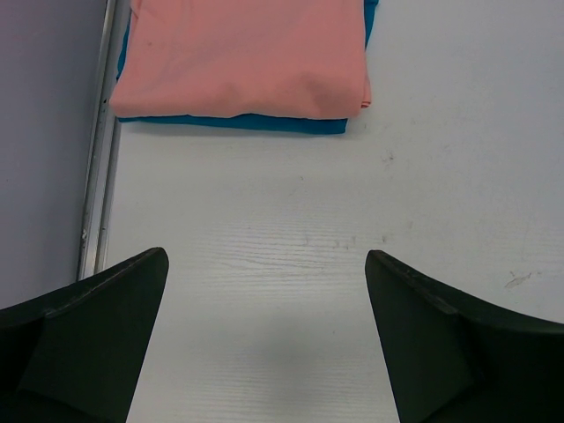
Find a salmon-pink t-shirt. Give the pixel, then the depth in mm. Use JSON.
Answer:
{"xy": [238, 53], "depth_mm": 310}

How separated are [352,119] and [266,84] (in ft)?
0.368

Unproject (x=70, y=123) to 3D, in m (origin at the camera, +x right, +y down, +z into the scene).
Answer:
(-0.232, -0.104, 0.380)

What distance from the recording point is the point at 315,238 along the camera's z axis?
1.116ft

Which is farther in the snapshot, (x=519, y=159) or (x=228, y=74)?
(x=519, y=159)

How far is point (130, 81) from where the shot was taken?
32.9 centimetres

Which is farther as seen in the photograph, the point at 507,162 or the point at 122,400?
the point at 507,162

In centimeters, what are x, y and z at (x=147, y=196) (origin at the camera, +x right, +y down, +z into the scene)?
(-13.5, -2.1, 35.5)

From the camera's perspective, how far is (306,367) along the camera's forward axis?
12.37 inches

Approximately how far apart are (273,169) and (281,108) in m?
0.066

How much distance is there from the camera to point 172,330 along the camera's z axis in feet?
1.066

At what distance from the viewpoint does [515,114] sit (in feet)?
1.186

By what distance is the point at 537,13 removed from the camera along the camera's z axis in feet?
1.268

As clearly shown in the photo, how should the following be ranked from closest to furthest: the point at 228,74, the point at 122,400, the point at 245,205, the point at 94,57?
the point at 122,400 → the point at 228,74 → the point at 245,205 → the point at 94,57

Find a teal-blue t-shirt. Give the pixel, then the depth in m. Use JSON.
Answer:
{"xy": [264, 123], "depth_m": 0.349}

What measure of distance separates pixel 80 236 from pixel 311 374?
29.2 centimetres

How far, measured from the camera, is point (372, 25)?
386mm

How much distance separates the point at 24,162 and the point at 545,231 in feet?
1.654

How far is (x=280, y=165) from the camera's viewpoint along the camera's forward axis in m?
0.358
